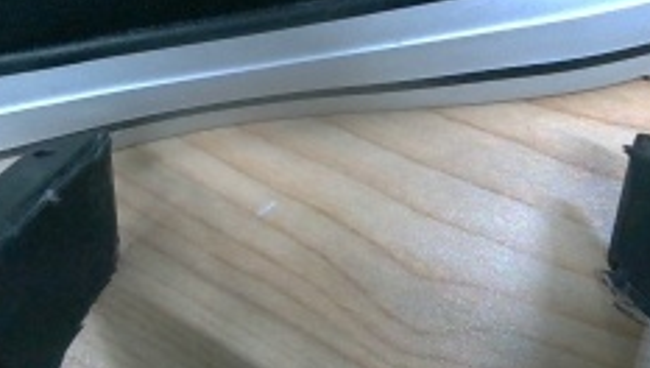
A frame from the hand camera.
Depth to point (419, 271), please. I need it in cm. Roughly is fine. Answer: I'd estimate 10 cm.
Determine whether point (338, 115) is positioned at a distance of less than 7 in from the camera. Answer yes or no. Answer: yes
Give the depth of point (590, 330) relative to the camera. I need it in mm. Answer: Maybe 99 mm.
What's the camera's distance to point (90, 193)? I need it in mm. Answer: It's about 78 mm away.
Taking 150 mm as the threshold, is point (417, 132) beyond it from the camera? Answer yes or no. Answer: no
